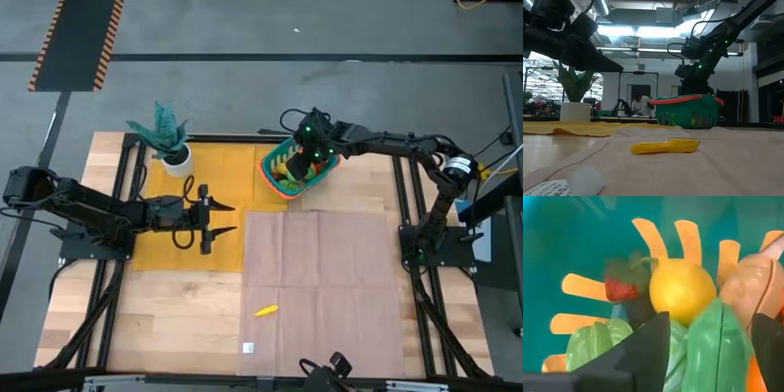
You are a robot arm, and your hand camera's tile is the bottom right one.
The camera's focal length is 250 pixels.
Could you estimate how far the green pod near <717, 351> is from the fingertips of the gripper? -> 1.1 centimeters
